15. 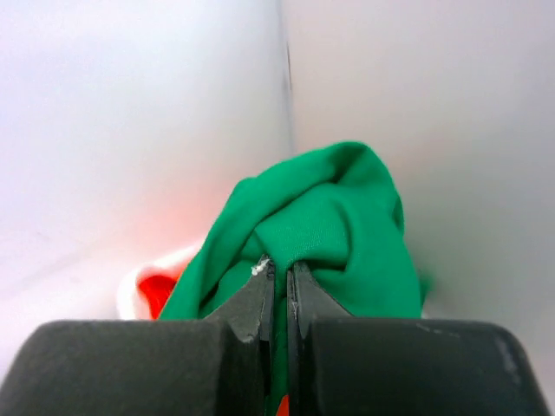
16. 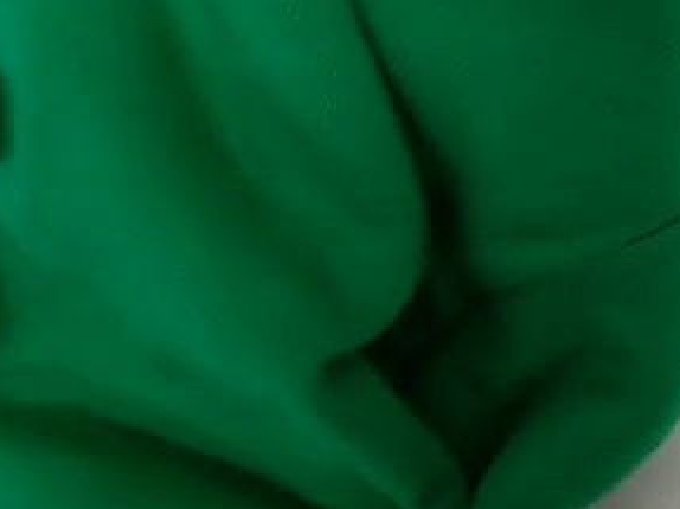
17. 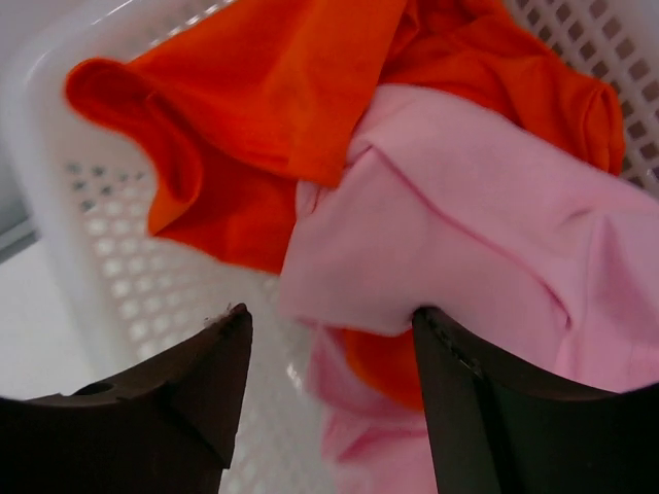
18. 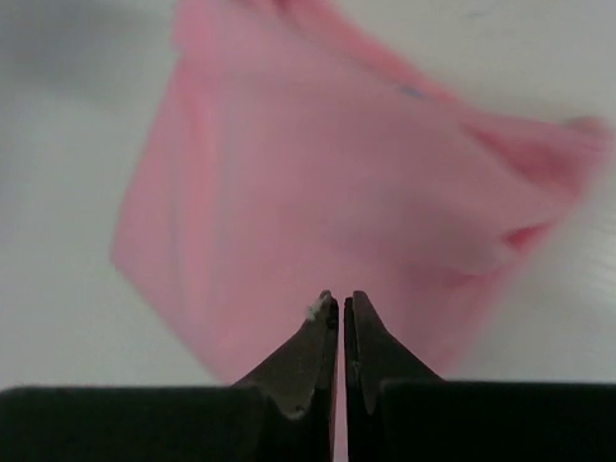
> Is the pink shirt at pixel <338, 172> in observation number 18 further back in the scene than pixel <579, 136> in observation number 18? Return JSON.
{"result": true}
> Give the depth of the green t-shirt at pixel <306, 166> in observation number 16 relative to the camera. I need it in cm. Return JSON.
{"result_cm": 11.4}
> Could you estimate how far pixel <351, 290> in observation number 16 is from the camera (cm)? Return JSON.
{"result_cm": 11.7}
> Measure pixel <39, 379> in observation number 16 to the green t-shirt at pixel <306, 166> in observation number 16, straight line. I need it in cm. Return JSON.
{"result_cm": 6.0}
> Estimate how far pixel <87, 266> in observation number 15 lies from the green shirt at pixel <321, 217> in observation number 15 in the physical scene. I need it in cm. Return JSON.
{"result_cm": 33.7}
